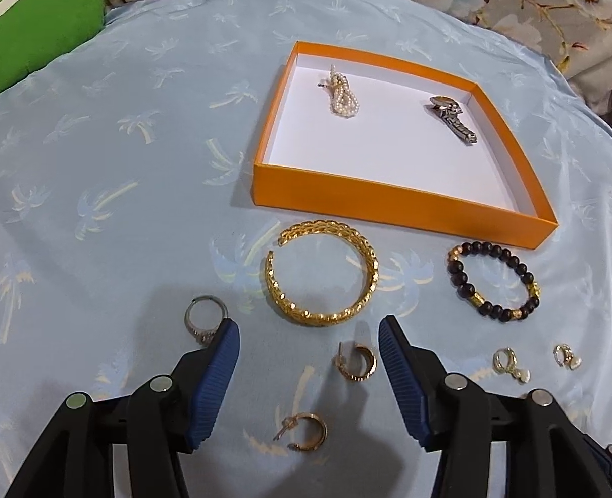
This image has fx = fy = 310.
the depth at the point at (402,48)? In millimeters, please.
I'd say 345 mm.

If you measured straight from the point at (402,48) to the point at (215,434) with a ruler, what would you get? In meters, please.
Somewhere around 0.458 m.

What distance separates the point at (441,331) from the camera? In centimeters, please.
Close to 14.8 cm.

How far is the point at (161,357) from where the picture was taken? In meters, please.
It's 0.124 m away.

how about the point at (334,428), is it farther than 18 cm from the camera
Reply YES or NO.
NO

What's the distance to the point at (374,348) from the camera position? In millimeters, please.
I'd say 140 mm.

